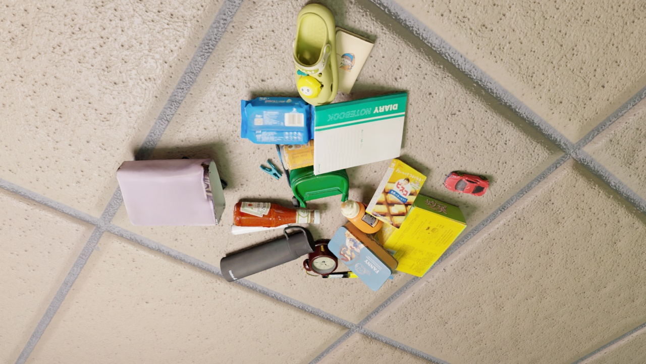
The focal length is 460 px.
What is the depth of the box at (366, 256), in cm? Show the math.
Edges: (336, 231), (388, 278)
Physical span parallel to the image plane ~ 17.4 cm
Span in pixels = sqrt((388 - 336)**2 + (278 - 231)**2) = 70 px
Depth = focal length * physical span / span in pixels = 460 * 17.4 / 70 = 114.3 cm
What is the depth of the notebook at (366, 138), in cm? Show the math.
Edges: (313, 140), (403, 126)
Physical span parallel to the image plane ~ 18.7 cm
Span in pixels = sqrt((403 - 313)**2 + (140 - 126)**2) = 91 px
Depth = focal length * physical span / span in pixels = 460 * 18.7 / 91 = 94.5 cm
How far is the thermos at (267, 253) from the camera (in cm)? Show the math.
Edges: (221, 272), (311, 233)
Physical span parallel to the image plane ~ 25.1 cm
Span in pixels = sqrt((311 - 221)**2 + (272 - 233)**2) = 98 px
Depth = focal length * physical span / span in pixels = 460 * 25.1 / 98 = 117.8 cm
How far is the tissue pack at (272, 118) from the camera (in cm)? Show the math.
Edges: (241, 117), (312, 117)
Physical span parallel to the image plane ~ 14.7 cm
Span in pixels = 312 - 241 = 71 px
Depth = focal length * physical span / span in pixels = 460 * 14.7 / 71 = 95.2 cm
